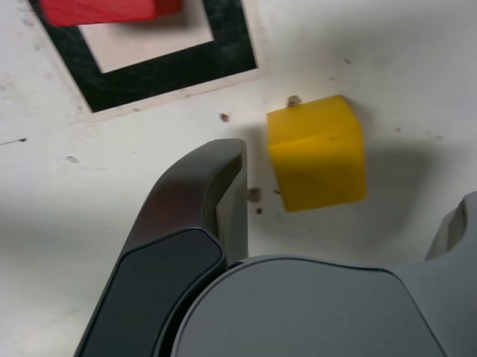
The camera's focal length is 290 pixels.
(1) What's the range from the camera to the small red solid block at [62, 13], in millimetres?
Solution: 102 millimetres
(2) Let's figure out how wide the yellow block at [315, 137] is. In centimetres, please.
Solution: 3.6 centimetres
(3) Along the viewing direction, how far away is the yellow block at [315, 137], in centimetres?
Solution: 11.5 centimetres
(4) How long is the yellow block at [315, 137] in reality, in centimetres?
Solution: 5.2 centimetres
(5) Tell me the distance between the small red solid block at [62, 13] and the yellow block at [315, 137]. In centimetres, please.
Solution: 10.3 centimetres
